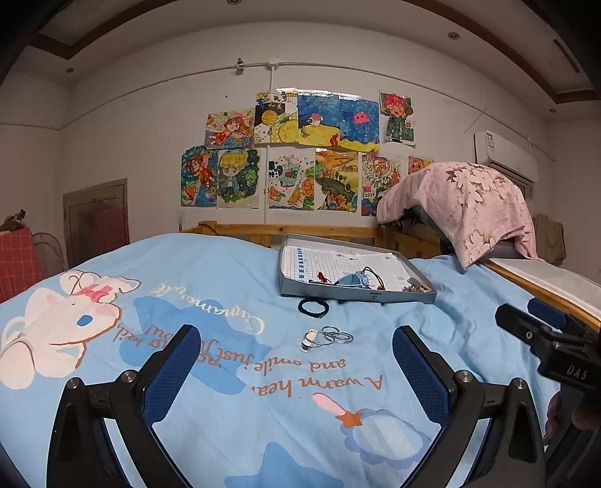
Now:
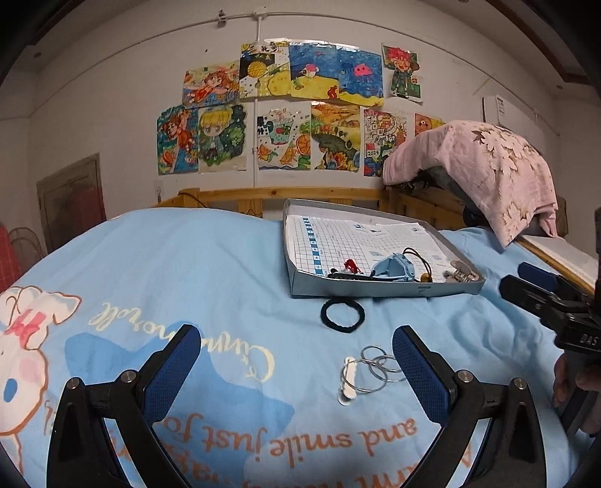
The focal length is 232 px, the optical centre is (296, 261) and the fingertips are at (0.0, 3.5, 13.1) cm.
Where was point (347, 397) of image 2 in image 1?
[305, 345]
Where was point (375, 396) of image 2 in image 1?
[324, 348]
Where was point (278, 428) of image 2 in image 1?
[261, 357]
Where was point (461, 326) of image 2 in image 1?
[402, 320]
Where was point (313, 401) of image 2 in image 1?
[284, 345]
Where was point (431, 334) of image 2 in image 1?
[375, 324]
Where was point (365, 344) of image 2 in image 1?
[325, 325]
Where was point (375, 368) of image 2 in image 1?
[328, 336]
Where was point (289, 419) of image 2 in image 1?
[268, 352]
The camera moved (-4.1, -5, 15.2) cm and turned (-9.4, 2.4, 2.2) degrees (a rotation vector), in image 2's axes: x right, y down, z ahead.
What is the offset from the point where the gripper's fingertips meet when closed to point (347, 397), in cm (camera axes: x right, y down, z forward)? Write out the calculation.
Same point in image 1: (305, 345)
Lens distortion: too large to triangulate
Estimated depth ≈ 17.1 cm
Right of the camera ≈ 4.3 cm
Down from the camera ≈ 11.7 cm
Offset = (right, down, depth) − fingertips = (4.3, 11.7, 17.1) − (0.0, 3.5, 13.1) = (4.3, 8.2, 4.0) cm
Would the fingertips close on that exact spot? no
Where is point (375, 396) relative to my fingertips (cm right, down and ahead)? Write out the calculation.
Same point in image 1: (324, 348)
Lens distortion: too large to triangulate
Estimated depth ≈ 17.1 cm
Right of the camera ≈ 6.9 cm
Down from the camera ≈ 11.8 cm
Offset = (right, down, depth) − fingertips = (6.9, 11.8, 17.1) − (0.0, 3.5, 13.1) = (6.9, 8.3, 4.0) cm
Would the fingertips close on that exact spot? no
